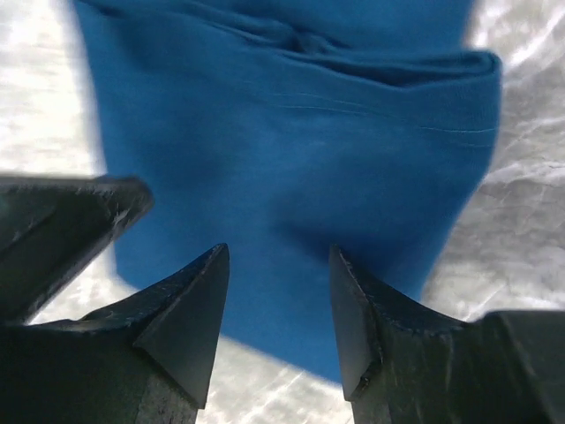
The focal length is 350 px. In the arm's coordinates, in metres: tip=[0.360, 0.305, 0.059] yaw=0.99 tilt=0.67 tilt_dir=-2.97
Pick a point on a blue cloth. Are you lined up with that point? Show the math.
Blue cloth: pixel (289, 128)
Going straight down, the gripper lands at: (311, 222)
Error right in the image ≈ -0.014 m
Error up in the image ≈ 0.046 m
Image right, in the arm's axes = (cos(yaw), sin(yaw)) = (cos(0.99), sin(0.99)) = (0.549, 0.836)
Image up, in the arm's axes = (-sin(yaw), cos(yaw)) = (-0.836, 0.549)
Move = error right * image right + error up * image up = -0.014 * (0.549, 0.836) + 0.046 * (-0.836, 0.549) = (-0.046, 0.014) m
Target = tip + move = (0.360, 0.305) + (-0.046, 0.014) = (0.314, 0.319) m
Length of the move = sqrt((-0.046)^2 + 0.014^2) = 0.048 m
Lined up (within 0.02 m)? 0.048 >= 0.02, so no
